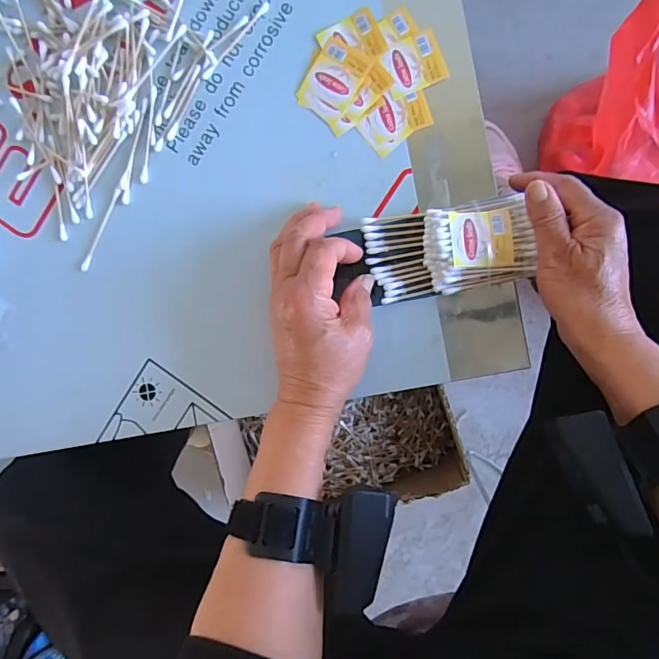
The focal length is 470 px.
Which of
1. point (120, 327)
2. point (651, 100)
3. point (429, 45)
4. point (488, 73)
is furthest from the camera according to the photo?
point (488, 73)

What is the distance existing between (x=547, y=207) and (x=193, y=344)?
0.277m

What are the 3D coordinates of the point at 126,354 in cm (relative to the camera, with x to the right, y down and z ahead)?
(-16.4, 2.0, 38.0)

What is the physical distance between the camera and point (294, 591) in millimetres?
267

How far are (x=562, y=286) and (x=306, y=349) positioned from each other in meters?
0.171

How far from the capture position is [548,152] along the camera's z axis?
709 mm

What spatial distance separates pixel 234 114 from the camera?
0.366 metres

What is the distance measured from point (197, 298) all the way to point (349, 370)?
0.144m

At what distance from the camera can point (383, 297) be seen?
0.350m

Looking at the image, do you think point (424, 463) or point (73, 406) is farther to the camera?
point (424, 463)

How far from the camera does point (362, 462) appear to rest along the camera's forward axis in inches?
28.45

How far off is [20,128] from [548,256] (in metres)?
0.412

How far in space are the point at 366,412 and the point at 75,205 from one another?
1.638 feet

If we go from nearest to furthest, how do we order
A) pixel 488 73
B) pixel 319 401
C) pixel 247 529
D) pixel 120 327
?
pixel 247 529 → pixel 319 401 → pixel 120 327 → pixel 488 73

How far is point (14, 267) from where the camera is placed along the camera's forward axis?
386mm

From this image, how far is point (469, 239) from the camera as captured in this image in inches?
12.97

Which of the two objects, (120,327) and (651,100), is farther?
(651,100)

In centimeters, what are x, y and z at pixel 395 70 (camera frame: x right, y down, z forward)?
(4.8, -19.1, 34.7)

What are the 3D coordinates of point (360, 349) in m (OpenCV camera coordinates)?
(0.021, 0.013, 0.311)

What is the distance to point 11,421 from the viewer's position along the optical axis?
395mm

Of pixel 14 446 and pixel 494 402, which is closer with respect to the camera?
pixel 14 446

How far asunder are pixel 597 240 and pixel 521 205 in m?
0.058

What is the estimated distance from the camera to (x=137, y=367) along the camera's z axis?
1.245 ft
